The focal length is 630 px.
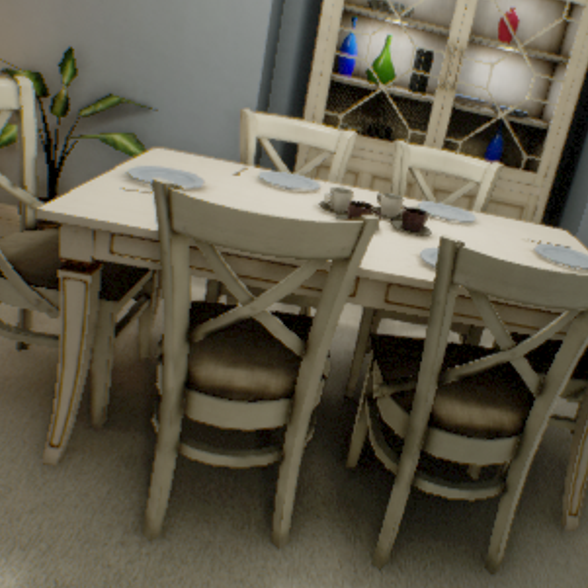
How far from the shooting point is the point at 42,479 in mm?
1943

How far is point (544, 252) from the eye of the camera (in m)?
2.04

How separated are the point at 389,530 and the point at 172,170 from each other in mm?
1331

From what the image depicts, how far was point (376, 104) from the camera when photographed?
3.71 meters

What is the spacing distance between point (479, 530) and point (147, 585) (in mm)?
959

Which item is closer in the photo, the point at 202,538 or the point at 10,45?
the point at 202,538

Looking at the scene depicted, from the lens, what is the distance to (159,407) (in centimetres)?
182

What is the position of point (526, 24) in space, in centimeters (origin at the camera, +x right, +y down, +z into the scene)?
(138, -160, 343)

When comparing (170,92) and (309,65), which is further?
(309,65)

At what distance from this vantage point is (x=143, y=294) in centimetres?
246

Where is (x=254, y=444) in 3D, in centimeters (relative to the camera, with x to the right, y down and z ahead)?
(-11, 50, 219)

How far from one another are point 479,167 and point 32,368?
189 centimetres

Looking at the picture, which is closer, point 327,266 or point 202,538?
point 327,266

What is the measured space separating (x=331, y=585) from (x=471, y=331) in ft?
3.49

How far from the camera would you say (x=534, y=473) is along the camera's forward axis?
86.9 inches

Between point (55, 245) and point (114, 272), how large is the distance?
269 mm

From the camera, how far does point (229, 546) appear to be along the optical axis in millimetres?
1777

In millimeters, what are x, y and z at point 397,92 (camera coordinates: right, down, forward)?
(580, -1113, 3328)

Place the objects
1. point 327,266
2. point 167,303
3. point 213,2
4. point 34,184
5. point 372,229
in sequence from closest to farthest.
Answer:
point 372,229
point 167,303
point 327,266
point 34,184
point 213,2

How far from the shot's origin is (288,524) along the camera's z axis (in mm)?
1777

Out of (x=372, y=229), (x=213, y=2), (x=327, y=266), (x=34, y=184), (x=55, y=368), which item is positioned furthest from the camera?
(x=213, y=2)

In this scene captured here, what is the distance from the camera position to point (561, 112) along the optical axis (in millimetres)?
3229

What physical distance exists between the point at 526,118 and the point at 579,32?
0.59 metres
